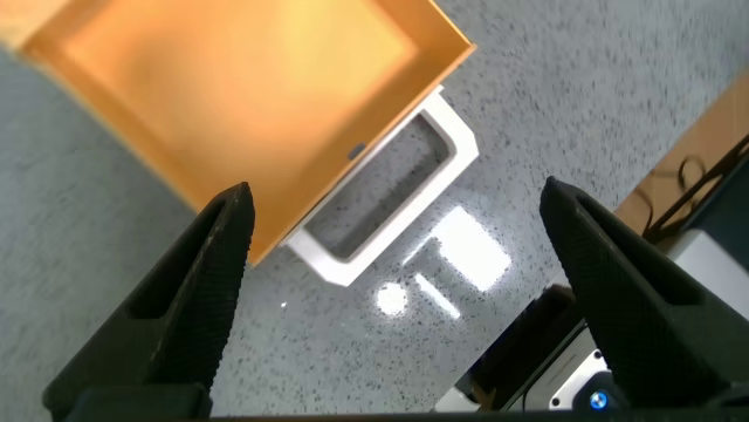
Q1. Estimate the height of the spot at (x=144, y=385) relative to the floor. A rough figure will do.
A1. Relative to the floor, the height of the spot at (x=144, y=385) is 23 centimeters.

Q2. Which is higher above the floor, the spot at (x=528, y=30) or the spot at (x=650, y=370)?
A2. The one that's higher is the spot at (x=650, y=370).

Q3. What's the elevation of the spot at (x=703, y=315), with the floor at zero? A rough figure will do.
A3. The spot at (x=703, y=315) is 23 centimeters above the floor.

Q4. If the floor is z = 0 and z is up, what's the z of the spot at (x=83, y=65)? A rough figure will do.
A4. Measured up from the floor, the spot at (x=83, y=65) is at 2 centimeters.

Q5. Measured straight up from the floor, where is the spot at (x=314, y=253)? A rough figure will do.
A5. Measured up from the floor, the spot at (x=314, y=253) is at 3 centimeters.

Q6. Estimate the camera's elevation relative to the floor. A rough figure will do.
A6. The camera is 29 centimeters above the floor.

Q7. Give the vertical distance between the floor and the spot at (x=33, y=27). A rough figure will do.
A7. The spot at (x=33, y=27) is 8 centimeters above the floor.

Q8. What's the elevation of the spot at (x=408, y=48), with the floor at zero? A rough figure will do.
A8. Relative to the floor, the height of the spot at (x=408, y=48) is 0 centimeters.

